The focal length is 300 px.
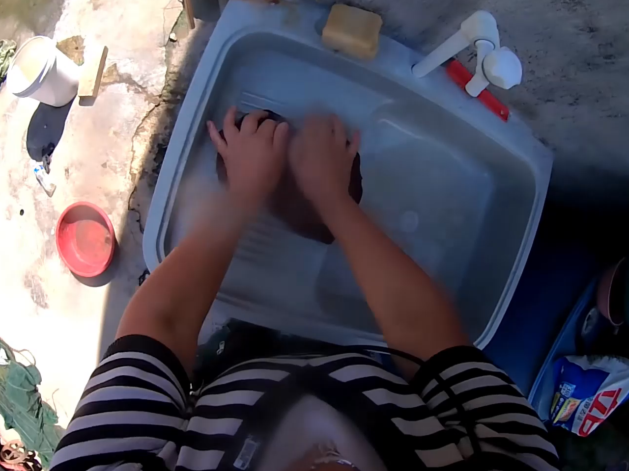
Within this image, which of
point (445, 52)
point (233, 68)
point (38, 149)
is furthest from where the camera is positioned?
point (38, 149)

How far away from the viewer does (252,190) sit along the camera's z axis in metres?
0.408

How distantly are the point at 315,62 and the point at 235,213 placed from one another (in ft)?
1.129

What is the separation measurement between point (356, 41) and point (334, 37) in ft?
0.115

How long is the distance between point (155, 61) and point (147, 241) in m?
1.375

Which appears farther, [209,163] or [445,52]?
[209,163]

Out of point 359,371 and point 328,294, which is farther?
point 328,294

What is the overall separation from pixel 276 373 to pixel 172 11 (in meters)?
1.802

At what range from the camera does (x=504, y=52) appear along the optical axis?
22.1 centimetres

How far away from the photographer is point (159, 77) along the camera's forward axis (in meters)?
1.303

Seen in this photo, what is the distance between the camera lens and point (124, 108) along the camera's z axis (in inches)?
50.52

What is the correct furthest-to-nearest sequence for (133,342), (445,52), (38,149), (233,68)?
(38,149) > (233,68) > (445,52) > (133,342)

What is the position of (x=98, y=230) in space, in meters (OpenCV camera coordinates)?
(-1.174, -0.012, 1.345)

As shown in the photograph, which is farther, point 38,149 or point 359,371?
point 38,149

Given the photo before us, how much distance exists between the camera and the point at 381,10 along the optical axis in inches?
15.01

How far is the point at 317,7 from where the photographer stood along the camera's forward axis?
407 millimetres

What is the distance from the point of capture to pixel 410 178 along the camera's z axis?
0.739 m

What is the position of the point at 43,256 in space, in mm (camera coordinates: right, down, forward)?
(-1704, 169, 1343)

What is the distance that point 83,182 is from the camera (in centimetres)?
146.1

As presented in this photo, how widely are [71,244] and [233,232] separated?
155.2 centimetres

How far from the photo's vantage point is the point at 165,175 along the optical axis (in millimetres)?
438

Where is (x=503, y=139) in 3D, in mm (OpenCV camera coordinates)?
(429, -204, 557)

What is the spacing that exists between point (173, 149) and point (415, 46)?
0.470m
